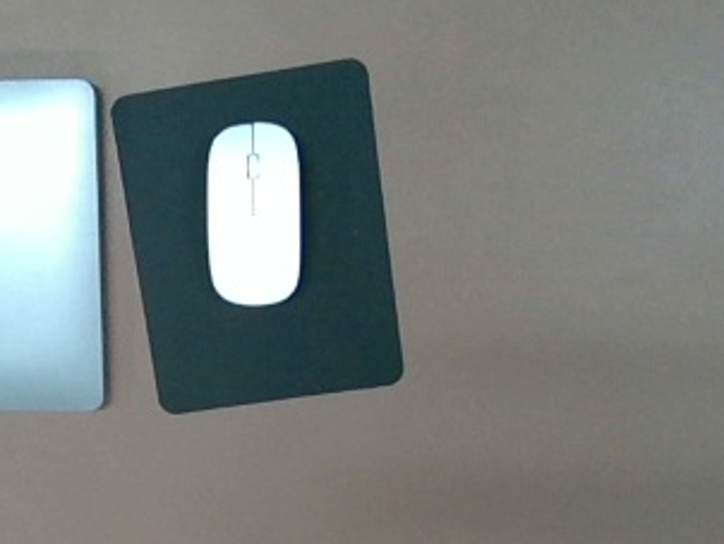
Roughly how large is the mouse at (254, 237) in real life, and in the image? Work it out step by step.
Actual size ≈ 11.4 cm
Edges: (254, 123), (254, 305)
Size in the image = 305 − 123 = 182 px
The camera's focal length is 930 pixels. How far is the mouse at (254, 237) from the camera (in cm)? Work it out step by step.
Depth = focal length × actual size ÷ size in the image = 930 × 11.4 ÷ 182 = 58.3 cm
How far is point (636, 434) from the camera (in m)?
0.616
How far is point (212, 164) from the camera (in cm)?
58.7
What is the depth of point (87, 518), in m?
0.646
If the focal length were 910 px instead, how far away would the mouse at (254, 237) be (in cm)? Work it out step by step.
Depth = focal length × actual size ÷ size in the image = 910 × 11.4 ÷ 182 = 57.0 cm
